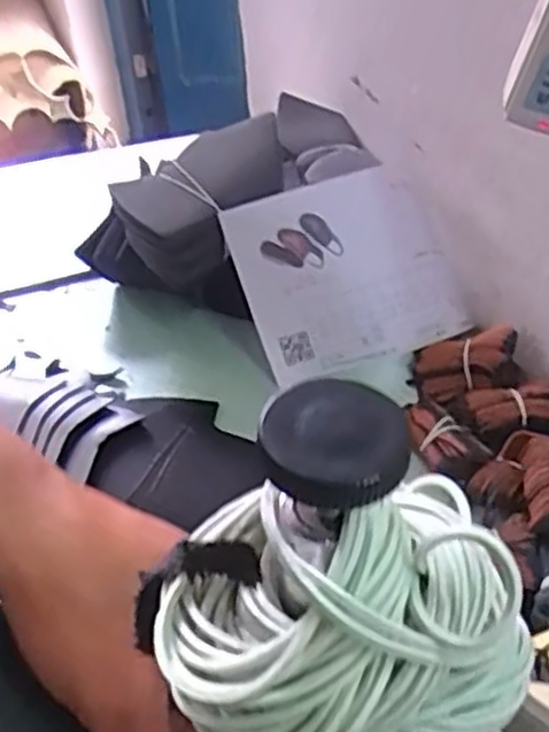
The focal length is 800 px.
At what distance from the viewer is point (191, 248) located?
624mm

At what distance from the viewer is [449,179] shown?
64.9cm

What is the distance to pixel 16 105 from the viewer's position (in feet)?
6.82

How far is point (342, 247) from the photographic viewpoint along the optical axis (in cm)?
63.2

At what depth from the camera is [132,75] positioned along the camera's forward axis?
216.8 centimetres

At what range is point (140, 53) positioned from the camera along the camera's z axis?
2141 mm

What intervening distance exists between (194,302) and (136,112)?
166.5cm

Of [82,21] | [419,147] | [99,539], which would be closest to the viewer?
[99,539]

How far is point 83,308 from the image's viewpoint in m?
0.76

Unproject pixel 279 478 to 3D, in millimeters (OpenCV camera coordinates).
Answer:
(1, 17, 117)

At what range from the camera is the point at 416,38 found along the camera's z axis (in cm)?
68.3

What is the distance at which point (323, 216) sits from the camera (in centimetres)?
62.6

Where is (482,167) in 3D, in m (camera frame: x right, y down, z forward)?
(0.156, -0.147, 0.603)

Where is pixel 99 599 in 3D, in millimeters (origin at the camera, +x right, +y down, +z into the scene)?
(-55, 73, 248)

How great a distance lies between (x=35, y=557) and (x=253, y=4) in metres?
0.81

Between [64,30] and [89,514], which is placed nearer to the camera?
[89,514]

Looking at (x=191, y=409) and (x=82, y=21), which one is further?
(x=82, y=21)

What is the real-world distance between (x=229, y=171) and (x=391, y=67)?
0.614 ft

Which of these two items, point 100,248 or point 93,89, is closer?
point 100,248

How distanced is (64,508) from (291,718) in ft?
0.52

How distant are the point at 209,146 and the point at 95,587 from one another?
0.47 metres

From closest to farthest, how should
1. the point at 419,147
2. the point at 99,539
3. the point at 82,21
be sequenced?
the point at 99,539 < the point at 419,147 < the point at 82,21

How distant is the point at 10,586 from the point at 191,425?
362mm
